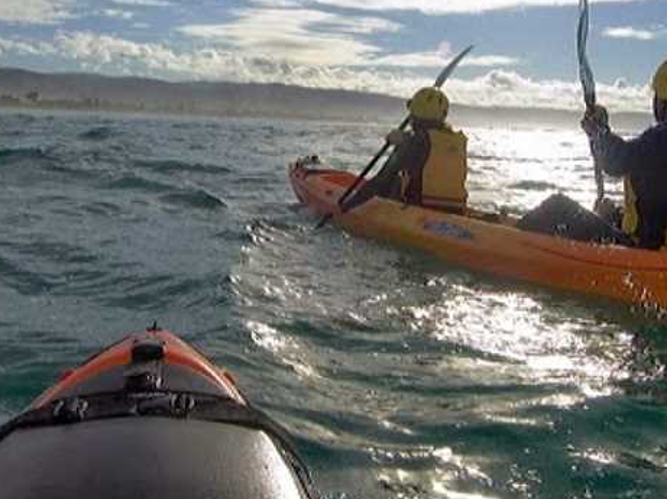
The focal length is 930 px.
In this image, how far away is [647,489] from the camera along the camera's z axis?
4.73 metres

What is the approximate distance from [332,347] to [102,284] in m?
2.96

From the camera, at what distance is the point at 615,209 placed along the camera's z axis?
9.81m

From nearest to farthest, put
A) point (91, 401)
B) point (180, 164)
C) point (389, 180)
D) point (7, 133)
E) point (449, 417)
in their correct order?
point (91, 401) < point (449, 417) < point (389, 180) < point (180, 164) < point (7, 133)

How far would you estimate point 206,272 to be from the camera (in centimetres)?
996

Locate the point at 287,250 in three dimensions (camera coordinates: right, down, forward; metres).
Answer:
(-0.58, 0.02, 11.67)

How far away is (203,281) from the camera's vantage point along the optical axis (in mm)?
9474

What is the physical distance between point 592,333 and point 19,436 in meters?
5.64

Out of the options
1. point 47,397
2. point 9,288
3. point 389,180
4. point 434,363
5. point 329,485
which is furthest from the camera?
point 389,180

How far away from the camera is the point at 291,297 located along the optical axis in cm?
906

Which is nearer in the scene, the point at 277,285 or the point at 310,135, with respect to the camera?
the point at 277,285

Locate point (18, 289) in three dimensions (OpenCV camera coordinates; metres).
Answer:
(-2.96, 0.38, 8.78)

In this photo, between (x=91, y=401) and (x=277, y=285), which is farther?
(x=277, y=285)

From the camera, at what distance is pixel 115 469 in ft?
9.32

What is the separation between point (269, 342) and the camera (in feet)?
24.3

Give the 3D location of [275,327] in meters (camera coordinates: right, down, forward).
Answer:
(-0.49, 0.65, 7.86)

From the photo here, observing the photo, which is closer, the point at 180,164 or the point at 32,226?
the point at 32,226

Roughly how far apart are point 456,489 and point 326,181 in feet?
32.4

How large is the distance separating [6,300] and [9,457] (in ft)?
18.4

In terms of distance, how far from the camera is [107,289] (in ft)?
29.6

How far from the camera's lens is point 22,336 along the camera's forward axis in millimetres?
7188

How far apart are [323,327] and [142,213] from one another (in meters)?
7.30

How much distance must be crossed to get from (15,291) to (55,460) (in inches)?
242
